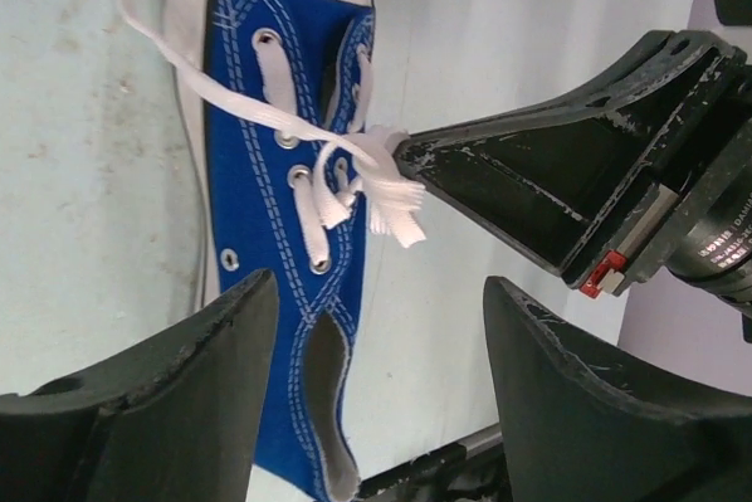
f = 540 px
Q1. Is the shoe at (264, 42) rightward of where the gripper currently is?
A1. Nope

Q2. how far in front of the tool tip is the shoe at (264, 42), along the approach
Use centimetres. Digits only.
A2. 9.0

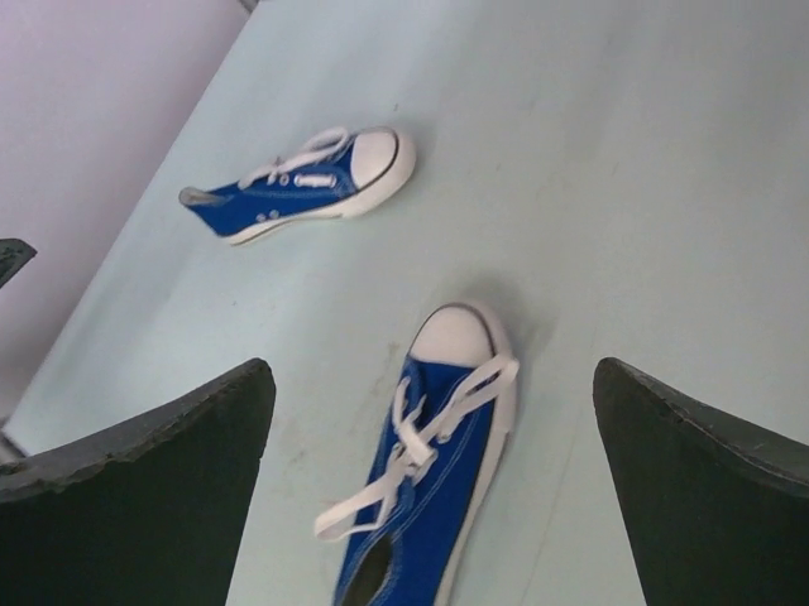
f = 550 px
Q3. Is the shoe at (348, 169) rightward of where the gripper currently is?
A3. Nope

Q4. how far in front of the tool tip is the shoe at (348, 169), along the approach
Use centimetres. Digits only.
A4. 34.4

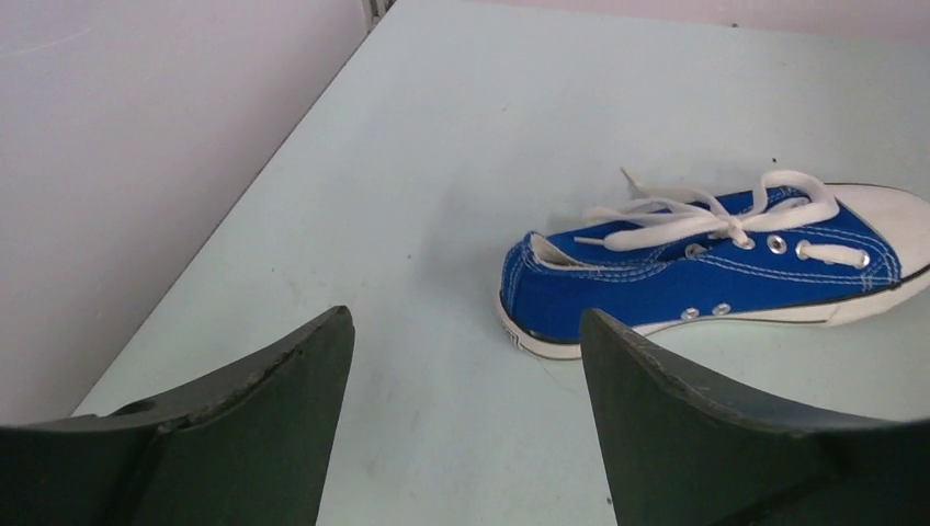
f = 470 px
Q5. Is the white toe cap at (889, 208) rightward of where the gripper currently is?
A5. Yep

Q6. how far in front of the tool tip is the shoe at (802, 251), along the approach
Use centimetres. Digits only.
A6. 6.9

